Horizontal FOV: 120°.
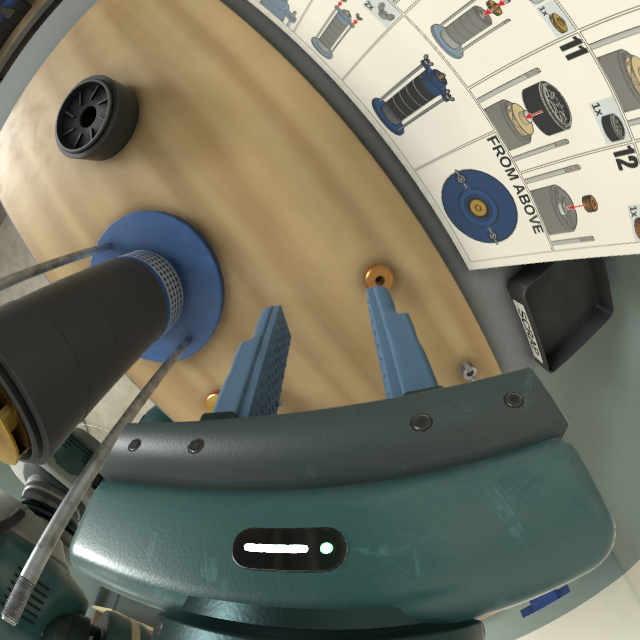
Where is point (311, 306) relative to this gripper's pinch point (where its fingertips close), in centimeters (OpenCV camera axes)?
(-1.1, -0.9, 12.2)

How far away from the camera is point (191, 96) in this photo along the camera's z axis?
201mm

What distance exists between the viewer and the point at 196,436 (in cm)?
6.6

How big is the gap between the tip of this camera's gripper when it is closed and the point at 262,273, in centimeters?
12.8

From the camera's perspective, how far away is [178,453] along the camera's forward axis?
6.2cm

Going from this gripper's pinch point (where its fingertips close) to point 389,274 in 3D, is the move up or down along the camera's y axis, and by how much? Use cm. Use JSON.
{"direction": "up", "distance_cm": 3.5}

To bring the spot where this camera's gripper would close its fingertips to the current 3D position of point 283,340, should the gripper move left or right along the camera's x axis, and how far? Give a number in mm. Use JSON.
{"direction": "left", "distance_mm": 21}

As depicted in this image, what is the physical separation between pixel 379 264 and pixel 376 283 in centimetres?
1.7

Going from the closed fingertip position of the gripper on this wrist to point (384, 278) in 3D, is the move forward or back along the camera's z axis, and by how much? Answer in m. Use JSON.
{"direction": "forward", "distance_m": 0.101}

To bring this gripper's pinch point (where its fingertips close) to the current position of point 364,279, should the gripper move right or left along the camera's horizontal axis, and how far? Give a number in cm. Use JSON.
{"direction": "right", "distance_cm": 3.4}

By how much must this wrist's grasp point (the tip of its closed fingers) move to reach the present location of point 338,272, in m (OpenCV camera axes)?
(0.013, -0.038, 0.111)

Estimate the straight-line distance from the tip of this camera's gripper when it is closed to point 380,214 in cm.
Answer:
13.6

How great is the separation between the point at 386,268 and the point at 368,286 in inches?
0.85

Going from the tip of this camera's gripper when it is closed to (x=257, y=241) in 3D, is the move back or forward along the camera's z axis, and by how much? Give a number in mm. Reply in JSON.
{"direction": "forward", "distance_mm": 100}

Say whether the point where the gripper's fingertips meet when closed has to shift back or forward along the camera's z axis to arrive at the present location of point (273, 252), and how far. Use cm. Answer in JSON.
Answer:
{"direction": "forward", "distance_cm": 10.4}

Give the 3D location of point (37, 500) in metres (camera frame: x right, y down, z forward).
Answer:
(-0.500, 0.320, 0.306)

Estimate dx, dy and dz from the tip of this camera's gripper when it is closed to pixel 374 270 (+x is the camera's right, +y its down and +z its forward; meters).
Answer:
(0.042, -0.038, 0.097)

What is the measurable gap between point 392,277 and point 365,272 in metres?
0.023

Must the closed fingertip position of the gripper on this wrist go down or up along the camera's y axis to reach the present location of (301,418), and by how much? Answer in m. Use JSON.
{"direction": "down", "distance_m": 0.025}

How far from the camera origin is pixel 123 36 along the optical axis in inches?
6.46
